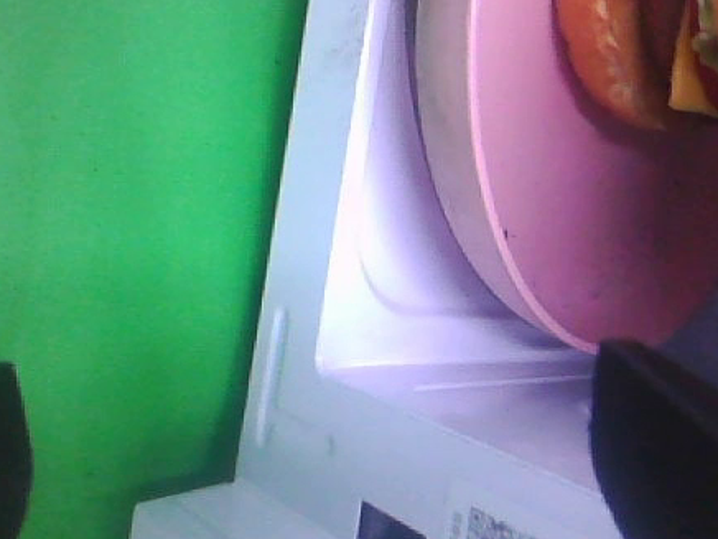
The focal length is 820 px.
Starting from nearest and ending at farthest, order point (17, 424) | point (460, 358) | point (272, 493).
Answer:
point (17, 424) → point (272, 493) → point (460, 358)

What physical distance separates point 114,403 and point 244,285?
0.056 m

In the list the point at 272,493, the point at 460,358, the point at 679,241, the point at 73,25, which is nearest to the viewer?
the point at 73,25

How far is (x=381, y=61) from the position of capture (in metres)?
0.238

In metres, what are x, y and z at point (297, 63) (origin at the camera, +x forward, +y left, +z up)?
(0.274, 0.021, 0.070)

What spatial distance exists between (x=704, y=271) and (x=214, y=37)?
207 millimetres

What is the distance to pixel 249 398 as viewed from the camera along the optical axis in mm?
260

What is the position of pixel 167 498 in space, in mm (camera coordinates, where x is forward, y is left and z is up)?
(246, 56, -67)

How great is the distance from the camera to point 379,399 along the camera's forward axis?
0.719 feet

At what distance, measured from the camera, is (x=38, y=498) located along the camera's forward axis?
24.0 centimetres

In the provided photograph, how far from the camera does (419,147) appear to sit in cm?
25.3

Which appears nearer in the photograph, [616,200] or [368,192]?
[368,192]

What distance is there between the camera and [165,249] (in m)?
0.252

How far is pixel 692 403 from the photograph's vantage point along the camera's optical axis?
0.103m

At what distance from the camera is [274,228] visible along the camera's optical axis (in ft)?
0.843

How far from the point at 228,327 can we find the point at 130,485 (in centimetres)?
5.7

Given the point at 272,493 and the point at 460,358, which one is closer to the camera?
the point at 272,493

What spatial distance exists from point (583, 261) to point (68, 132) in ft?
0.600

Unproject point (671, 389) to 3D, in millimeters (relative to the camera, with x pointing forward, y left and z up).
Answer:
(107, -38, -14)

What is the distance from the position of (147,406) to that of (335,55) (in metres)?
0.123

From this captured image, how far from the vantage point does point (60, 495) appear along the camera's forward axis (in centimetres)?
24.4

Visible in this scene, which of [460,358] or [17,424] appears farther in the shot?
[460,358]

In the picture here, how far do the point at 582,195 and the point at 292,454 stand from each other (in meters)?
0.142
